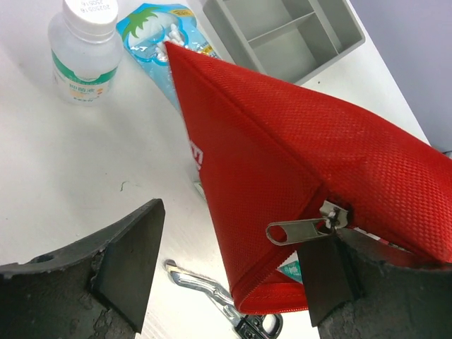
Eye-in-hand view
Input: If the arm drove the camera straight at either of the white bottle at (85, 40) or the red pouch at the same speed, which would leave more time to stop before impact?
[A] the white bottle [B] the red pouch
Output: A
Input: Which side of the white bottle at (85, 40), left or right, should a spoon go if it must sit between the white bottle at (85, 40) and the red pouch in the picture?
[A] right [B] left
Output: A
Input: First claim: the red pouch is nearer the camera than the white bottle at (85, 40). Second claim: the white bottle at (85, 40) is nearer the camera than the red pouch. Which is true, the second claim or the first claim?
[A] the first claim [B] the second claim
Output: A
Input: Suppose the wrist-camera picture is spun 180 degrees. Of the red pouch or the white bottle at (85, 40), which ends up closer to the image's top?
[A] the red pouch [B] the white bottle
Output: A
